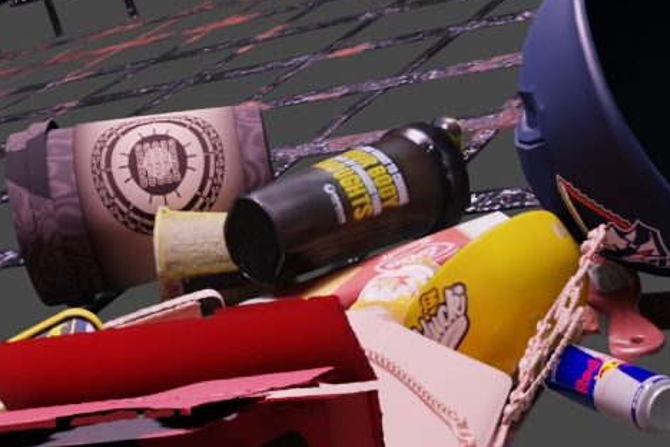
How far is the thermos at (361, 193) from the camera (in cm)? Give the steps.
Edge pixels: (226, 247), (466, 163)
Actual size across the view ≈ 20.2 cm
Size in the image = √((466 - 226)² + (247 - 163)²) = 254 px
Focal length ≈ 1310 px
Depth = focal length × actual size / size in the image = 1310 × 20.2 / 254 = 104.2 cm
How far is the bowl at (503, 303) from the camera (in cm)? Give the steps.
Edge pixels: (545, 211), (457, 352)
Actual size across the view ≈ 10.1 cm
Size in the image = √((545 - 457)² + (352 - 211)²) = 166 px
Depth = focal length × actual size / size in the image = 1310 × 10.1 / 166 = 79.7 cm
